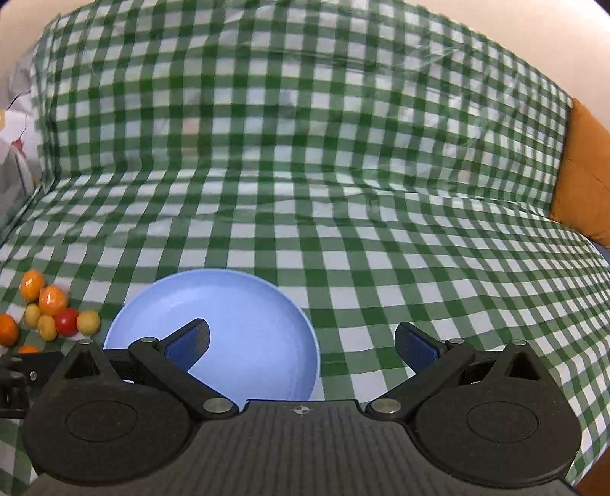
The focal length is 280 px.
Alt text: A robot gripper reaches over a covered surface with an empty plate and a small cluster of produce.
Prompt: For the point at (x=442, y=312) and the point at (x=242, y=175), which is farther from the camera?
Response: the point at (x=242, y=175)

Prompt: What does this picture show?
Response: A black gripper is positioned over a checked cloth holding an empty light blue plate and a group of small orange, red and yellowish fruits or tomatoes.

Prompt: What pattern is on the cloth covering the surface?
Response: Green and white gingham checks

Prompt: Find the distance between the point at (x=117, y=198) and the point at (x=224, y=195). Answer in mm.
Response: 195 millimetres

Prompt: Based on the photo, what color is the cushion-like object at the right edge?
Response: Orange

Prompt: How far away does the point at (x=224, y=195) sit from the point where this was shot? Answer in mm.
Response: 453 millimetres

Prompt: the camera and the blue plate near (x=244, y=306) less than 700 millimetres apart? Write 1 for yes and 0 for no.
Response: 1

